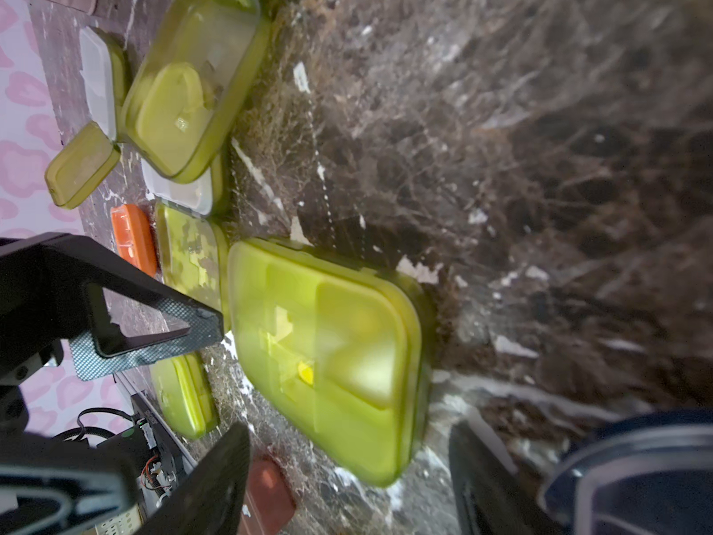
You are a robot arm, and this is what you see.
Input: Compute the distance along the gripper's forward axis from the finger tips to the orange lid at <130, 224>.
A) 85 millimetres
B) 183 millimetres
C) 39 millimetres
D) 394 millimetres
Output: B) 183 millimetres
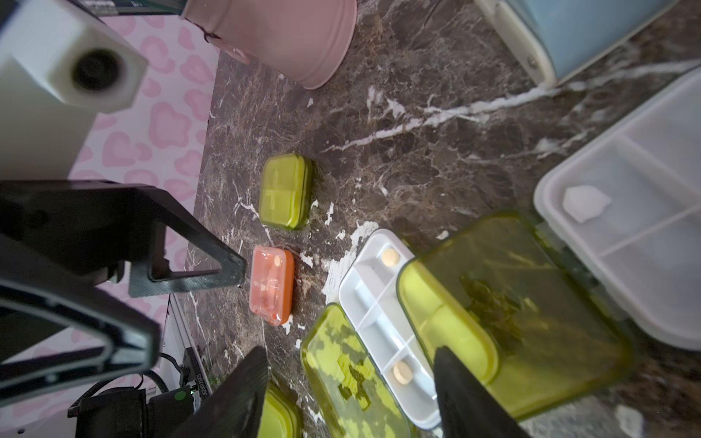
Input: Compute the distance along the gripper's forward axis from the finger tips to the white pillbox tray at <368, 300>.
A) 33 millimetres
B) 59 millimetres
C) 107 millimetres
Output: B) 59 millimetres
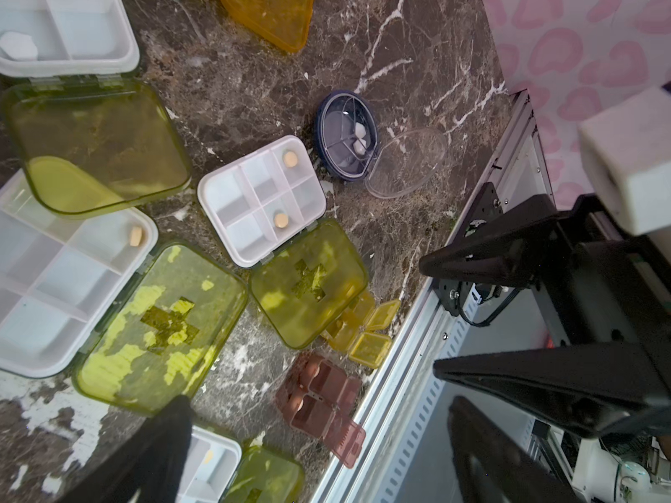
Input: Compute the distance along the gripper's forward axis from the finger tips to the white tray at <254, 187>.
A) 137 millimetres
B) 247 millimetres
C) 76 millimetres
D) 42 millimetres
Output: A) 137 millimetres
